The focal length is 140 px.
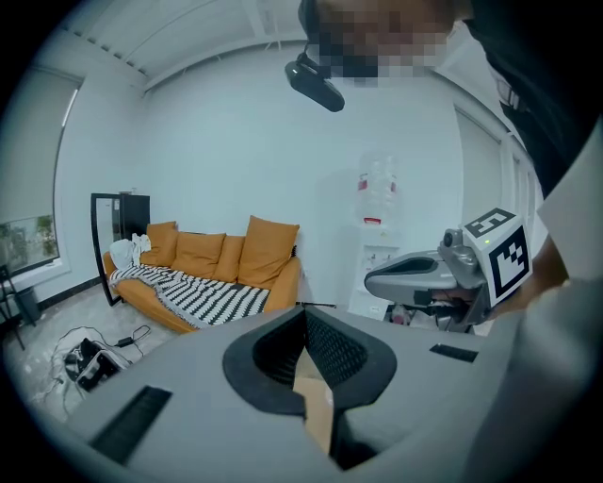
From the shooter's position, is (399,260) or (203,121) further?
(203,121)

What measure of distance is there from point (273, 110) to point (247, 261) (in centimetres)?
132.0

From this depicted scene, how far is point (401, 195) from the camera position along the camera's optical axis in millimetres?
1068

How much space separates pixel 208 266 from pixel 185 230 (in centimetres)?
63.6

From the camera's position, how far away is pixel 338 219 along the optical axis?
1.138 metres

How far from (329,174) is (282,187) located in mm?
398

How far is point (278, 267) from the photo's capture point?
3.225 feet

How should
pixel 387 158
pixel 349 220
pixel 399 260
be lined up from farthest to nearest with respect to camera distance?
pixel 349 220, pixel 387 158, pixel 399 260

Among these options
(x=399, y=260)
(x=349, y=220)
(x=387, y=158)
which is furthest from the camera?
(x=349, y=220)

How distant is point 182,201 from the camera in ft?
3.923

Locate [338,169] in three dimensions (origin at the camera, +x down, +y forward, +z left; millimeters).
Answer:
(-560, 1070, -295)

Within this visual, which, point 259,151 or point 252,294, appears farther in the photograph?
point 259,151

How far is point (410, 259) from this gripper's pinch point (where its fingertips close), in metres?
0.148

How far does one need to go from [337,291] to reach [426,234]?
1019 millimetres

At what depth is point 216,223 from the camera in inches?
47.58

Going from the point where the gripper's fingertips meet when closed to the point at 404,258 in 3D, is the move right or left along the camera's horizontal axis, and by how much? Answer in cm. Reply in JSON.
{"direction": "right", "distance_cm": 13.4}

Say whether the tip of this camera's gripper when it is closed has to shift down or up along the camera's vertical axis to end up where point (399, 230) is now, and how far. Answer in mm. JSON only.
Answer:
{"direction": "up", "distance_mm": 104}

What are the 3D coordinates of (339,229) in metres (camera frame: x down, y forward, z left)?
(-0.071, 1.152, -0.309)

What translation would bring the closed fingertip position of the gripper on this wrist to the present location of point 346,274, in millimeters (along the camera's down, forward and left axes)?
(275, 1108, -384)

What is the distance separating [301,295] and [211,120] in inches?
77.36

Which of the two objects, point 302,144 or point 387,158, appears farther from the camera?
point 302,144

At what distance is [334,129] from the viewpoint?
3.309 feet

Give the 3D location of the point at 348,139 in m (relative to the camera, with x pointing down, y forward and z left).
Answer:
(-0.827, 1.016, -0.382)

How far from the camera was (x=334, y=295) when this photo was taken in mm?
1265

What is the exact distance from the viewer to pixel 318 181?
1097mm

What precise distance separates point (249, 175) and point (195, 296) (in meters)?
1.004

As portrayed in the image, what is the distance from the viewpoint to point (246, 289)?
2.995ft
